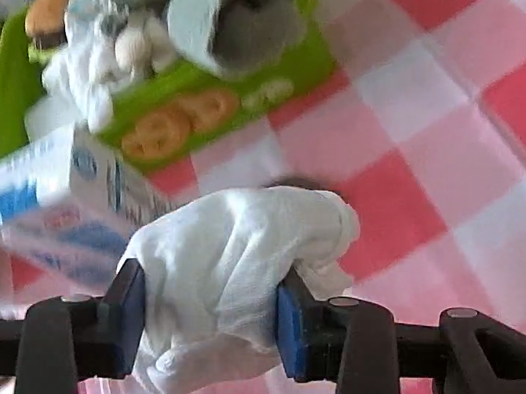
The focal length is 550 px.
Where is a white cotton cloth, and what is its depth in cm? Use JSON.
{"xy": [213, 259], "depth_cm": 12.9}
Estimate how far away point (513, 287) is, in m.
0.201
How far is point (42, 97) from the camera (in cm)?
44.5
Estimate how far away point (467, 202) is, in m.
0.233
